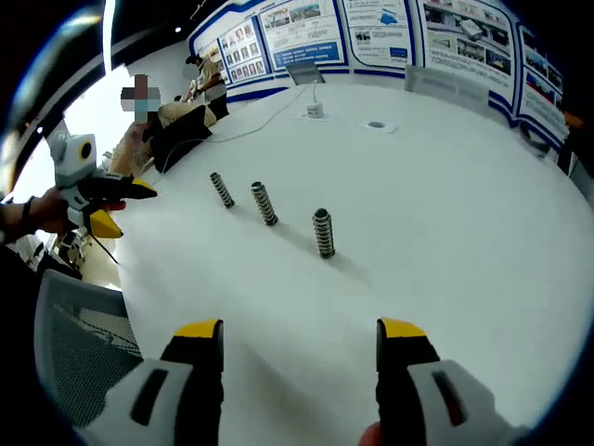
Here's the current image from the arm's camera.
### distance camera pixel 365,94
60.7 cm

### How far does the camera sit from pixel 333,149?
32.9 cm

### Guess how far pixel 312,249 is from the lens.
20.2 cm

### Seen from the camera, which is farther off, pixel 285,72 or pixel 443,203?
Pixel 285,72

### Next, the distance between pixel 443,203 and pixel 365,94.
64.9 cm

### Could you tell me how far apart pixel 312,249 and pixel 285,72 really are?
287.7 cm

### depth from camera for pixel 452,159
26.4 cm

